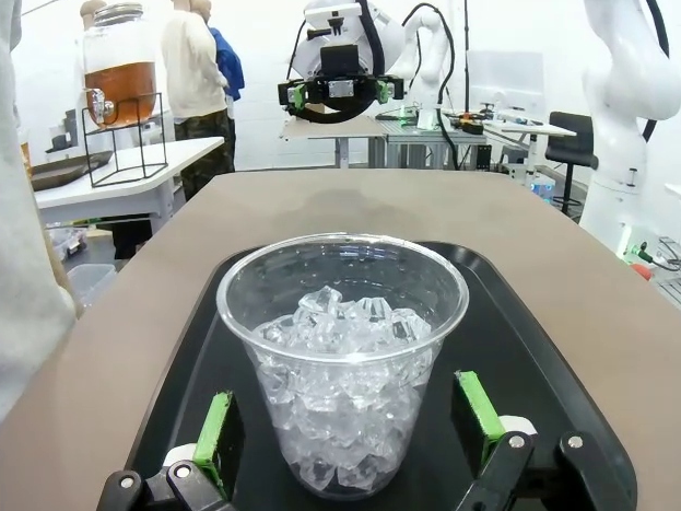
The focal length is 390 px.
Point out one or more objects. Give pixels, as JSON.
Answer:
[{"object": "clear plastic cup", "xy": [342, 359]}]

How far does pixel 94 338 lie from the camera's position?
27.6 cm

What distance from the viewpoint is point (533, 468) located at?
101 millimetres

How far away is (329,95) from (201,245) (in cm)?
23.5

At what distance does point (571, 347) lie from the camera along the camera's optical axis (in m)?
0.270

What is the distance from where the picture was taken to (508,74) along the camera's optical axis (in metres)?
2.086

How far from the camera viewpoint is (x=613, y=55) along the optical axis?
0.476 meters

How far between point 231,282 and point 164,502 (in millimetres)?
81

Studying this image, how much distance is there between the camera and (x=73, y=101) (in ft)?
9.693

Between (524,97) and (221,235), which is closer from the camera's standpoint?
(221,235)

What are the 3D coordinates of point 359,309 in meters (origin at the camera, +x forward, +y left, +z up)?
(0.169, -0.008, -0.023)

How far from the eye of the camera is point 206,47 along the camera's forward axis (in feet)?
5.752

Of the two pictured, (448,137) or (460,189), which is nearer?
(460,189)

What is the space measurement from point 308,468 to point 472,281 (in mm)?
253

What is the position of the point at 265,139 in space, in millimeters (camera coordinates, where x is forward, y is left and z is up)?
(3676, 734, 1132)

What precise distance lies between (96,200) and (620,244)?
101.5cm

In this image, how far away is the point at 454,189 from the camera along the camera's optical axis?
637 millimetres

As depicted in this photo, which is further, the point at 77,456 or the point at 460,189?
the point at 460,189
